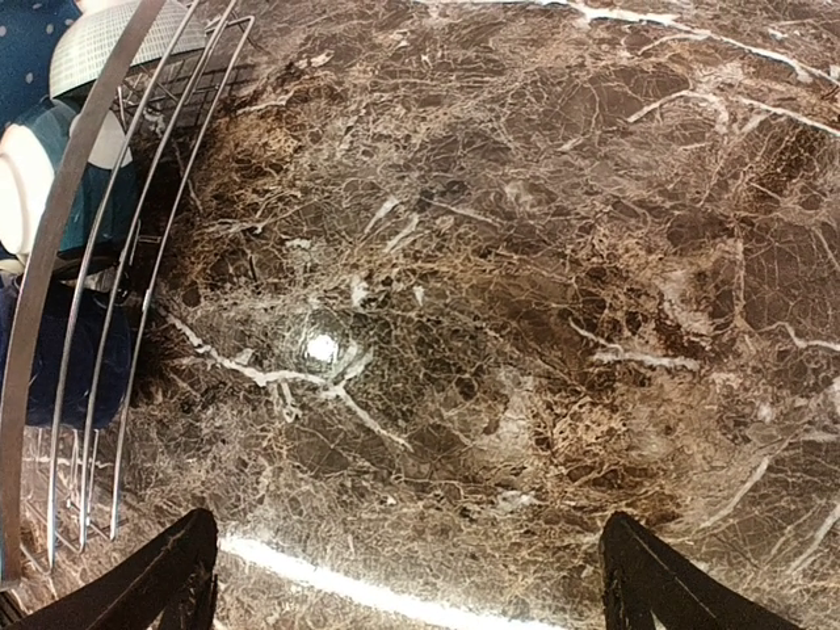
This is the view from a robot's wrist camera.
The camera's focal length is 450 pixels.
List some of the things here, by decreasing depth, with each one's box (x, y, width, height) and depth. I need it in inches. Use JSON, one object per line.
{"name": "metal dish rack", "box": [0, 0, 255, 589], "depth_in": 11.0}
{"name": "dark blue bowl", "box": [0, 278, 133, 151], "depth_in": 8.7}
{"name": "white patterned bowl", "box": [50, 0, 156, 98], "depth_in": 6.8}

